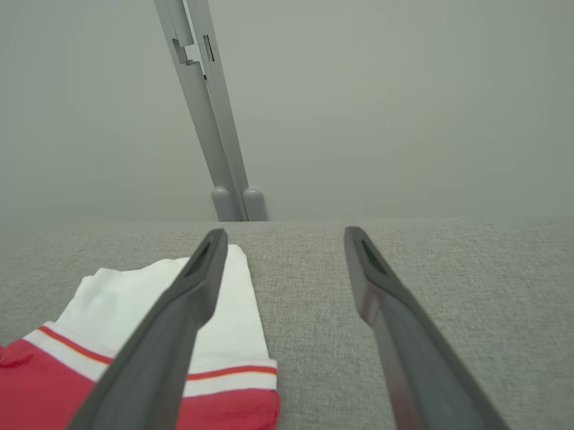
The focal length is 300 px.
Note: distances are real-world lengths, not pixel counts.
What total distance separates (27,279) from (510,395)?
14.42 inches

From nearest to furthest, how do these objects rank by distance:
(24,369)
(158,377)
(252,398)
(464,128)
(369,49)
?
1. (158,377)
2. (252,398)
3. (24,369)
4. (369,49)
5. (464,128)

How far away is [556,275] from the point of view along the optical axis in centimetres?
21.0

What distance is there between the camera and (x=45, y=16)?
43.0 cm

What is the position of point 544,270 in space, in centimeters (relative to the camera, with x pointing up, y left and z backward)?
(-4.0, -18.4, -21.4)

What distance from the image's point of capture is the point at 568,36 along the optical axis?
1.204 ft

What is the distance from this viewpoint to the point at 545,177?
0.481m

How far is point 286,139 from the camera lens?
1.641 ft

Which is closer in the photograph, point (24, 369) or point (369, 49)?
point (24, 369)

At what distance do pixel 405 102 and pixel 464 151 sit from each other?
129mm

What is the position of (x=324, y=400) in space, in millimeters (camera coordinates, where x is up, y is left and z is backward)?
(-97, -20, -155)

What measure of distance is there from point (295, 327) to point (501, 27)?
1.464 feet

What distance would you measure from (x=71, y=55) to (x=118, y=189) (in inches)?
10.25

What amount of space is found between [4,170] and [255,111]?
609 mm

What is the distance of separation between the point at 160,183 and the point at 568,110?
68.5cm

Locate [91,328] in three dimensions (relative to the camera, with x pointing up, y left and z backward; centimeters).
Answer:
(-7.8, 13.4, -19.5)

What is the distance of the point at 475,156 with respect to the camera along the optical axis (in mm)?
476

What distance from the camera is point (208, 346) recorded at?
0.596 ft

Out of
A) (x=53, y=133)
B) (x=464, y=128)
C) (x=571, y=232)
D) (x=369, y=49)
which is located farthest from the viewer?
(x=53, y=133)

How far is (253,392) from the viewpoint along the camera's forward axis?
155 millimetres

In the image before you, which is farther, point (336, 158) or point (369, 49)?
point (336, 158)

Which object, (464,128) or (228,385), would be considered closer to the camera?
(228,385)

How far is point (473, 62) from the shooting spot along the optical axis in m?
0.399
